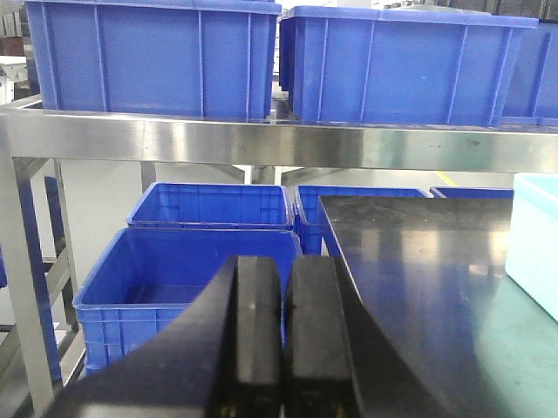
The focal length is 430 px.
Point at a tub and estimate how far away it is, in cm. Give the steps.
Pixel: (536, 234)
Opposite edges: (531, 173), (531, 297)
Apparent size = 297 − 173 = 124 px
Real size ≈ 11.7 cm
Distance from the camera = focal length × real size / apparent size = 430 × 11.7 / 124 = 40.6 cm
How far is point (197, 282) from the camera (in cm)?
105.0
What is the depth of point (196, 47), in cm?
57.8
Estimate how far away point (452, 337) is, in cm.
33.5
